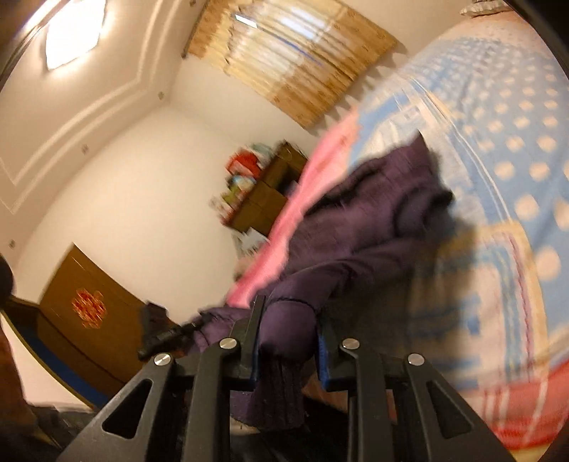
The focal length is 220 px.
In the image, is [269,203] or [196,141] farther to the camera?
[196,141]

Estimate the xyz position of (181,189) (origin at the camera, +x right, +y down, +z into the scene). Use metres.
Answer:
(-1.138, -0.578, 2.143)

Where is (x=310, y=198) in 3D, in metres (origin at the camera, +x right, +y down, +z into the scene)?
(0.086, -0.162, 0.783)

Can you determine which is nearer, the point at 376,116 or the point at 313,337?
the point at 313,337

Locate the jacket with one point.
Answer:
(373,220)

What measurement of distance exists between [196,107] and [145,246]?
6.517 ft

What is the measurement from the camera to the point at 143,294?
161.8 cm

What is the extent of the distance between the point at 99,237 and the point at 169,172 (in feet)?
3.456

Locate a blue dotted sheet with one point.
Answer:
(498, 142)

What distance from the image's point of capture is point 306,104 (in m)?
1.954

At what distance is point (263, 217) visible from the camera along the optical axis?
1.960 metres

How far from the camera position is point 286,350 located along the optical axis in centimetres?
8.5

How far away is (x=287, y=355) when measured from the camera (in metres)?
0.085

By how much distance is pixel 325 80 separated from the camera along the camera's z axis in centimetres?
166.4

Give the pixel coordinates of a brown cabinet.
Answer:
(89, 302)

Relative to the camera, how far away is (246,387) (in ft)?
0.209

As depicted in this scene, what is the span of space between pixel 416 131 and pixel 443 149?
0.150 metres

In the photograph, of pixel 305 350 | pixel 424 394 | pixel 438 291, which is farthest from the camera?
pixel 438 291

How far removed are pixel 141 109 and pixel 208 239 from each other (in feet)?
6.760

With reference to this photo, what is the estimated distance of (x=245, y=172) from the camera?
240.5cm
